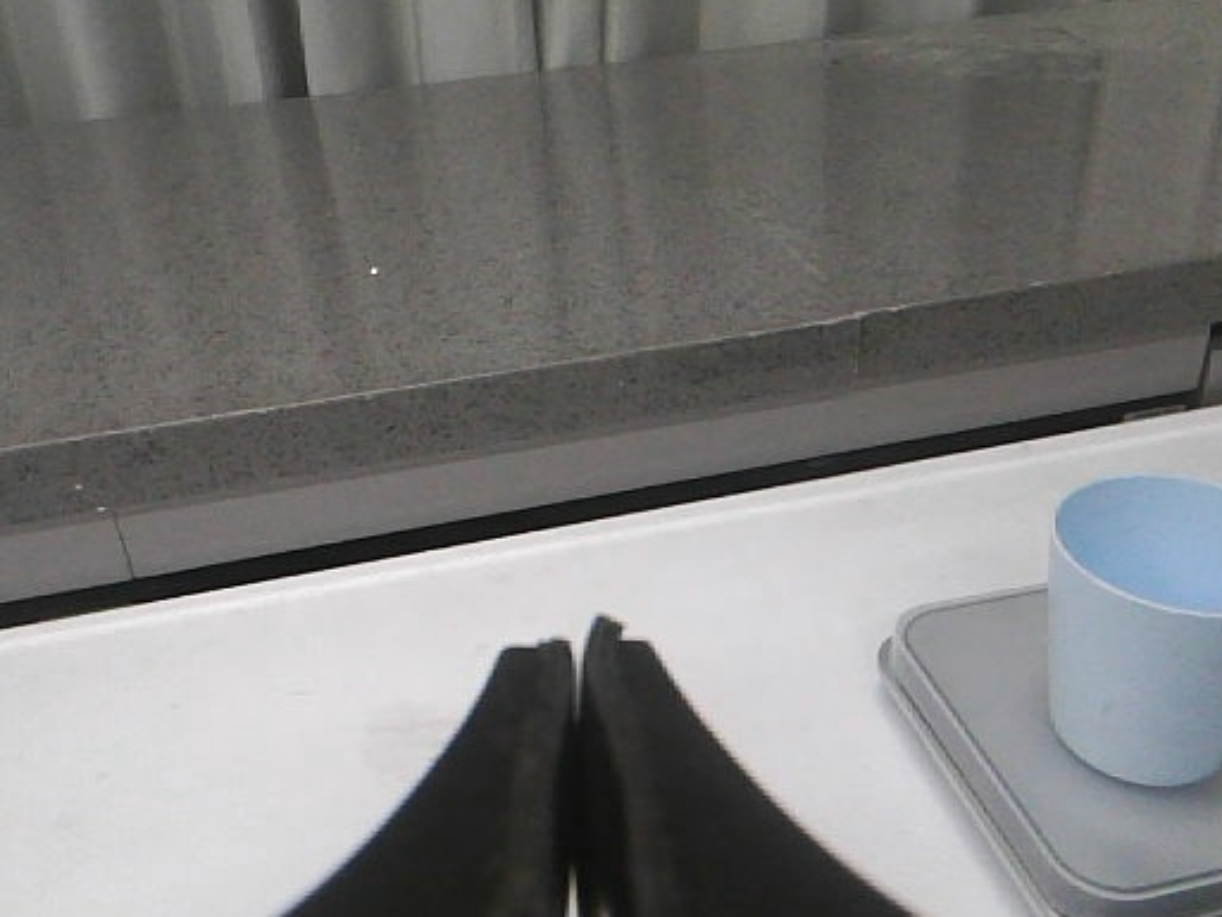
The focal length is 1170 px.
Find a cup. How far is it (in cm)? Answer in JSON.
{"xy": [1177, 575], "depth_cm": 39.9}
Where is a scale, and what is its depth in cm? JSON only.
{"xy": [1182, 901], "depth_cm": 35.9}
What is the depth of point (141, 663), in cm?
53.3
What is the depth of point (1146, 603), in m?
0.341
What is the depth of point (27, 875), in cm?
43.2
